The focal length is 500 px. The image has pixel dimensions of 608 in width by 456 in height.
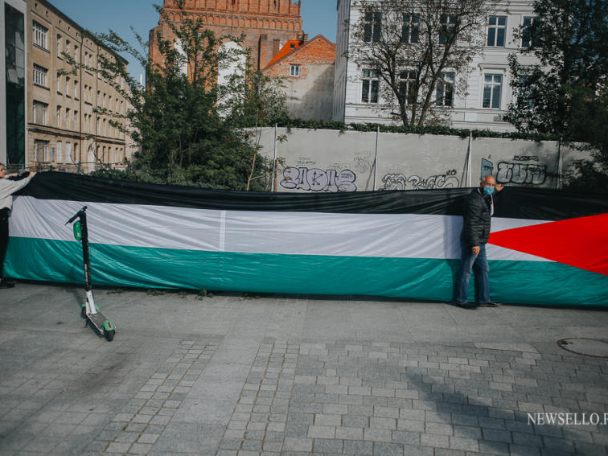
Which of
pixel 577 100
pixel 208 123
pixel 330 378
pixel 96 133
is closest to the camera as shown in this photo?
pixel 330 378

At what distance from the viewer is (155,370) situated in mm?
4886

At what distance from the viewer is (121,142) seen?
66.2 meters

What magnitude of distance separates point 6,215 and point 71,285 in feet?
4.85

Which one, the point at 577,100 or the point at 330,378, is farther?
the point at 577,100

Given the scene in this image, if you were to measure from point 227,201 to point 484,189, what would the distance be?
3891 mm

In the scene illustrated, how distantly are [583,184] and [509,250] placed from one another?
8761mm

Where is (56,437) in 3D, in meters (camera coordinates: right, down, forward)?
(-1.81, 1.53, 3.66)

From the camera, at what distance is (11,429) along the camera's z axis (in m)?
3.75

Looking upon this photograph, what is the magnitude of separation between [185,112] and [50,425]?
304 inches

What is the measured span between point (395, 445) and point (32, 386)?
3.19m

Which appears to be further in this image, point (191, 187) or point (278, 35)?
point (278, 35)

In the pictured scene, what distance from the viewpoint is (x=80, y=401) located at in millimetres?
4206

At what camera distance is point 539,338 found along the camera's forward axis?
6004 millimetres

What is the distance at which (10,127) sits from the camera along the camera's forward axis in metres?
39.1

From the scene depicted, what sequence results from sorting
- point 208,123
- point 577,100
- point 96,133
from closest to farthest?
point 208,123 < point 577,100 < point 96,133

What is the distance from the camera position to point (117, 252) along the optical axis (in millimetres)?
7740

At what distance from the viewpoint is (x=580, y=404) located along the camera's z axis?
4.27m

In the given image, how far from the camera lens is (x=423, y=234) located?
7.63 meters

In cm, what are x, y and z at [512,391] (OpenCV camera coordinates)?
(190, 149, 452)

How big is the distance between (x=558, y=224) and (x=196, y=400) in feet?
19.9

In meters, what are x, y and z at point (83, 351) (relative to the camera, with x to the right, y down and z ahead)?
(-2.36, 1.31, 5.34)

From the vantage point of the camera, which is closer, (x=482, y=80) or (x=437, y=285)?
(x=437, y=285)
